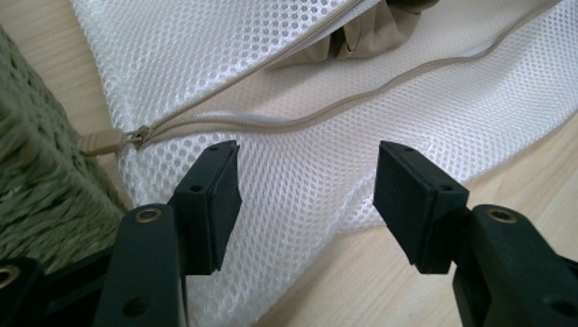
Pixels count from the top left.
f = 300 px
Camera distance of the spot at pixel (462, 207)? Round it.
7cm
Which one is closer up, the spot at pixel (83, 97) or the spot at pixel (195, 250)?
the spot at pixel (195, 250)
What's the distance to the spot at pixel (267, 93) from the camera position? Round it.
18cm
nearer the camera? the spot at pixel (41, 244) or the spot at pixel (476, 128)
the spot at pixel (41, 244)
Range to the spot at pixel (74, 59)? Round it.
18cm
